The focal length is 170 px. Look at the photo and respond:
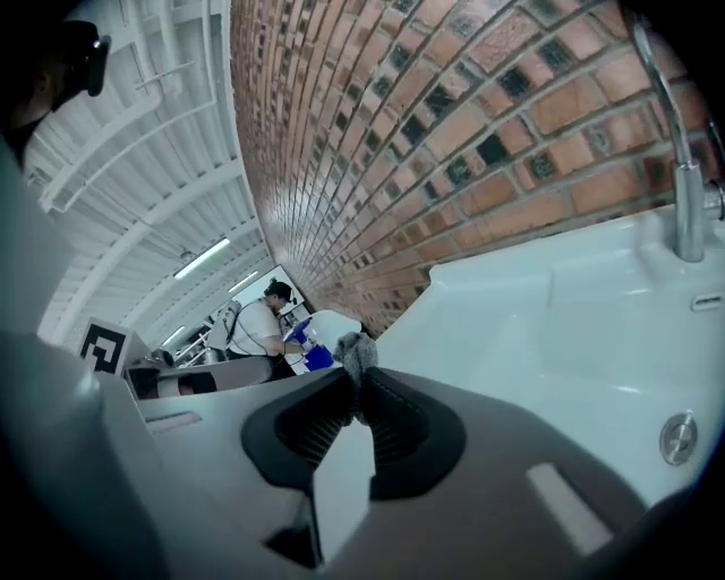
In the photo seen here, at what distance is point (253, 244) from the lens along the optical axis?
11.829ft

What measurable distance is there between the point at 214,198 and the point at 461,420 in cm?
312.5

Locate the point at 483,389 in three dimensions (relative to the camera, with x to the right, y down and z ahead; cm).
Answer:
(14.8, 12.4, 16.2)

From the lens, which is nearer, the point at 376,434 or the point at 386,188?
the point at 376,434

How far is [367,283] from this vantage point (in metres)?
0.828

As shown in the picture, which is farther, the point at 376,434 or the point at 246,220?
the point at 246,220

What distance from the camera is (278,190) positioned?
100.5cm

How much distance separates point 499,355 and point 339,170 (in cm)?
60.6

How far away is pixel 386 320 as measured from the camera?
91.7cm

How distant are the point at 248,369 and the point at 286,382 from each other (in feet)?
0.286

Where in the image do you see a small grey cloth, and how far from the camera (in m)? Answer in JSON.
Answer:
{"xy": [356, 354], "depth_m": 0.105}

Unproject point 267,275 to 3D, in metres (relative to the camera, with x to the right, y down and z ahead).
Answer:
(-1.811, -0.207, 3.106)

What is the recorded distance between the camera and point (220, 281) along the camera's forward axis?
350.1 cm

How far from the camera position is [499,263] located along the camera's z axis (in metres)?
0.271

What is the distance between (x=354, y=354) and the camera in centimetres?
10.5

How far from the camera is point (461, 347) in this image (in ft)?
0.778

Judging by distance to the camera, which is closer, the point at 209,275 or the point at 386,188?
the point at 386,188

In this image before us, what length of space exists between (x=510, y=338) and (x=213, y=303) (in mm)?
5019
